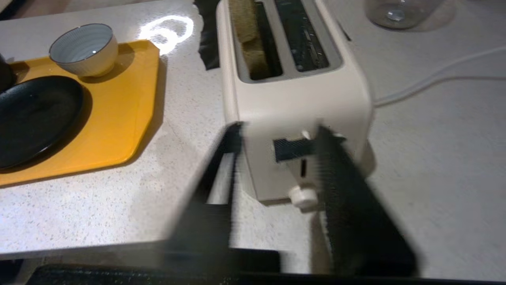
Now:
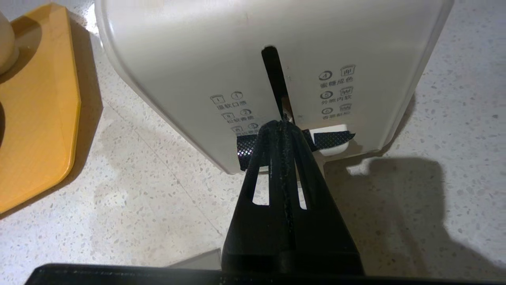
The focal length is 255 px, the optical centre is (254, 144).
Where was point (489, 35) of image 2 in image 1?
[420, 153]
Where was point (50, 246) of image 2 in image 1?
[101, 204]
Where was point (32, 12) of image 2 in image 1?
[131, 42]
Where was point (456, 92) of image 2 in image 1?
[391, 182]
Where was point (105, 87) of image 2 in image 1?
[168, 109]
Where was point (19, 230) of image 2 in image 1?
[82, 187]
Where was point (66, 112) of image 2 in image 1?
[141, 119]
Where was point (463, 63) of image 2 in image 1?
[401, 165]
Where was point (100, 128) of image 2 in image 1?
[157, 135]
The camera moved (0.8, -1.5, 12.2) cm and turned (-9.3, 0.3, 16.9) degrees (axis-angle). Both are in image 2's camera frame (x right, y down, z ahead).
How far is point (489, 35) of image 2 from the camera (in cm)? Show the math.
Same point in image 1: (420, 153)
Lens distortion: small
Corrected for the turn = (420, 153) rotated by (9.3, -0.3, -16.9) degrees = (411, 62)
Parallax in x = 411 − 489 = -78 px
Pixels from centre = 411 − 254 = 157 px
Depth = (focal length × move right − pixels from centre × move ahead) ÷ parallax = (255 × 0.8 − 157 × 12.2) ÷ (-78) = (204 − 1915.4) ÷ (-78) = -1711.4 ÷ (-78) = 21.9 cm
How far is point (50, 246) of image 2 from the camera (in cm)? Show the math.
Same point in image 1: (101, 204)
Lens distortion: small
Corrected for the turn = (101, 204) rotated by (9.3, -0.3, -16.9) degrees = (122, 202)
Parallax in x = 122 − 50 = 72 px
Pixels from centre = 122 − 254 = -132 px
Depth = (focal length × move right − pixels from centre × move ahead) ÷ parallax = (255 × 0.8 − (-132) × 12.2) ÷ 72 = (204 − (-1610.4)) ÷ 72 = 1814.4 ÷ 72 = 25.2 cm
